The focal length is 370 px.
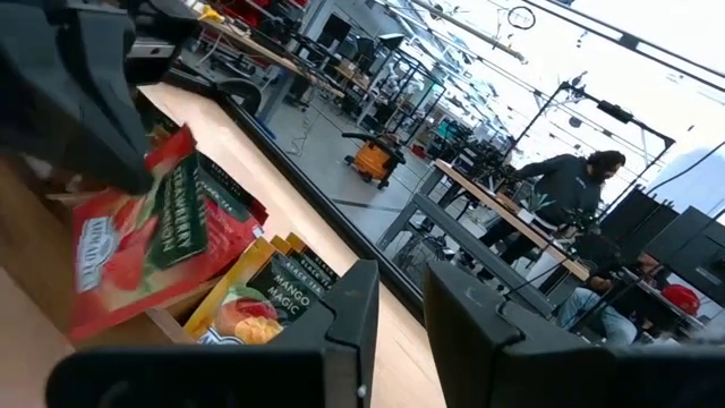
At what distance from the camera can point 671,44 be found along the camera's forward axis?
319.6 centimetres

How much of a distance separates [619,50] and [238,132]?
410.1 cm

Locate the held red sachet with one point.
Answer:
[148,243]

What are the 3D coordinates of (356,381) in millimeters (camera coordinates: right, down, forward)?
(-1, 28, 57)

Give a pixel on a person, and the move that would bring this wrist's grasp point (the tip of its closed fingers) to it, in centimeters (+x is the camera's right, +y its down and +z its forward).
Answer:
(572, 187), offset (142.5, -14.2, 241.0)

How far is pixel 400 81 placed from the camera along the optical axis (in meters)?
4.444

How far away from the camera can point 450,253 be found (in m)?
2.809

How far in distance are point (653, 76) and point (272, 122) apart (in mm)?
3554

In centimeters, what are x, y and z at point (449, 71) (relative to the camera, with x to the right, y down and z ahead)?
(98.7, -157.1, 429.7)

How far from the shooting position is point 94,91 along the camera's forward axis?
0.153 m

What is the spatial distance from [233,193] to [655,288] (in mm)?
2801

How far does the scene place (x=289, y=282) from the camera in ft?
0.664

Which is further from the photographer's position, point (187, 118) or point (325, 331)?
point (187, 118)

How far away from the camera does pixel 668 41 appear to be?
10.521ft

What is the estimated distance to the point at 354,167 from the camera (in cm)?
423.0

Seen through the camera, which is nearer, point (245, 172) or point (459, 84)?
point (245, 172)

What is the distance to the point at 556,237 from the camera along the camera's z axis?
2560mm

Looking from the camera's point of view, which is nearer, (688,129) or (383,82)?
(688,129)

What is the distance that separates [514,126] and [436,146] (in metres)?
0.874
